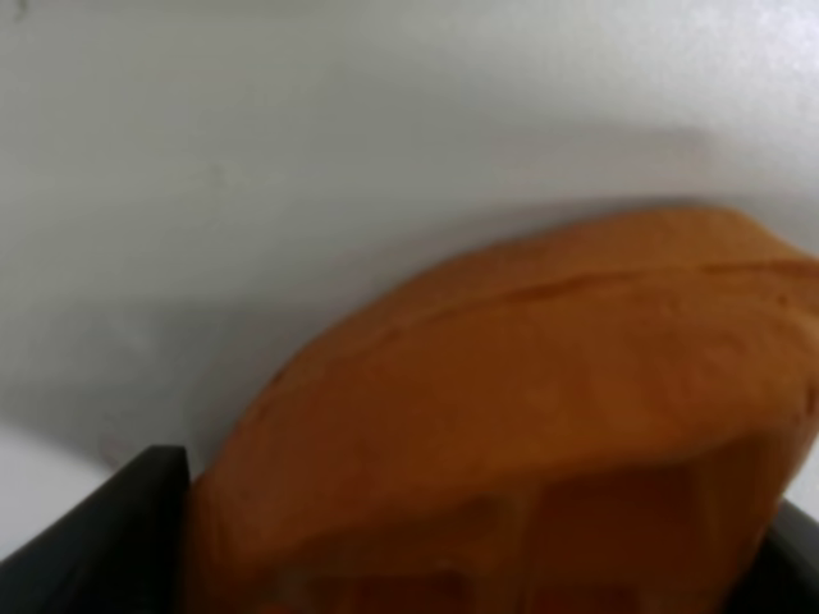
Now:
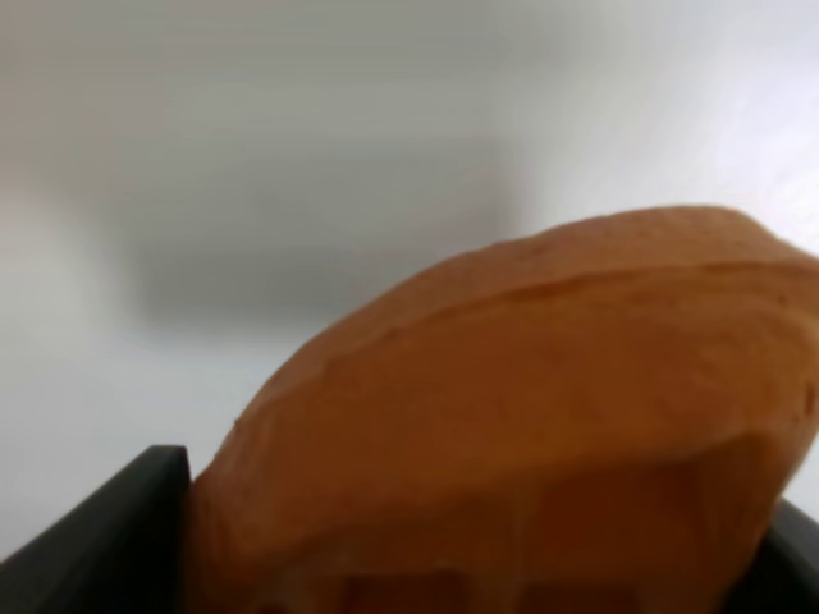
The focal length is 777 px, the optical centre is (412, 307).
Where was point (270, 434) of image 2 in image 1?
on the gripper
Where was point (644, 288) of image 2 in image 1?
moved
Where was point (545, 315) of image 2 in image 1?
moved
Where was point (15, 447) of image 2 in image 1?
out of view
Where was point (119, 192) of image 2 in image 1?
out of view
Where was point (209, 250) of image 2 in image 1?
out of view
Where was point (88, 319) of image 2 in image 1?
out of view
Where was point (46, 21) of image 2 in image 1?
out of view
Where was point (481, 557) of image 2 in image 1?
moved
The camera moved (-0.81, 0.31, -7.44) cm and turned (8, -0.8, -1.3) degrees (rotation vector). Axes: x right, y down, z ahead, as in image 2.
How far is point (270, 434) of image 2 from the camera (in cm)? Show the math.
Match in image 1: it moves with the camera, so can't triangulate
Depth ≈ 9.0 cm
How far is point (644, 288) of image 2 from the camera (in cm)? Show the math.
Match in image 1: it moved, so can't triangulate
Depth ≈ 8.4 cm
